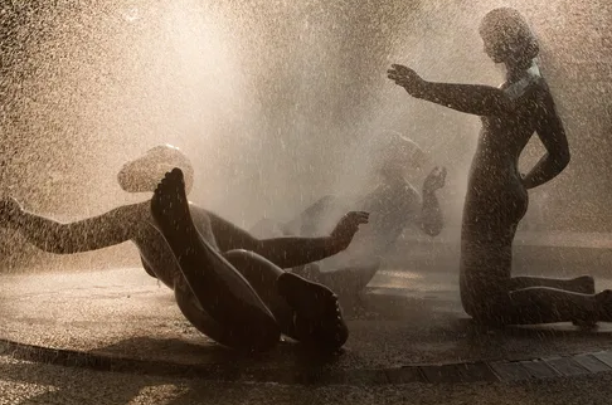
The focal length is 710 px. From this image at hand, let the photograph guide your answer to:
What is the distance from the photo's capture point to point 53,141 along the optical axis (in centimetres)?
2096

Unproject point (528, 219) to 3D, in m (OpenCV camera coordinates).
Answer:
(4.08, 0.31, 12.97)

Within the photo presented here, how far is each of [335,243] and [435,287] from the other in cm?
261

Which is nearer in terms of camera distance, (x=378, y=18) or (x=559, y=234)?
(x=559, y=234)

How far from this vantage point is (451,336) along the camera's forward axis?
394 cm

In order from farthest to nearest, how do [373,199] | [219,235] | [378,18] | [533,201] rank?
[378,18], [533,201], [373,199], [219,235]

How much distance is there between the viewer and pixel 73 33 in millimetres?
17190

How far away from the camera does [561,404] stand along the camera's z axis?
2711 millimetres

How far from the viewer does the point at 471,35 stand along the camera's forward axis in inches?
545

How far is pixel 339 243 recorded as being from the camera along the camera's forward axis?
160 inches

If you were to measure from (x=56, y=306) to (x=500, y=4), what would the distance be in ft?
37.4

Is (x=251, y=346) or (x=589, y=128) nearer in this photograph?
(x=251, y=346)

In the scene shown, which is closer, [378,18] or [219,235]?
[219,235]

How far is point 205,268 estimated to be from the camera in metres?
3.12

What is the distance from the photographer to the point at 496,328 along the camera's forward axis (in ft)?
13.9

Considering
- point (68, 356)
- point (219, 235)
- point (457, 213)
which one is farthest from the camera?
point (457, 213)

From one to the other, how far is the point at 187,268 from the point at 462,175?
9969mm

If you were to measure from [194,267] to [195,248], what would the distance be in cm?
8

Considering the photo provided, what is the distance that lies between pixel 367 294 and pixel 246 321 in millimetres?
2304

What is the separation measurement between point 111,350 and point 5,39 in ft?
58.1

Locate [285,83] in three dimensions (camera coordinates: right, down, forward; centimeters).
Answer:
(-43, -249, 1480)

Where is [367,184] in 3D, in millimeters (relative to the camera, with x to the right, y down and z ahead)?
(829, -248, 9606)

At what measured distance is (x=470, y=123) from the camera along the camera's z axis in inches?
532
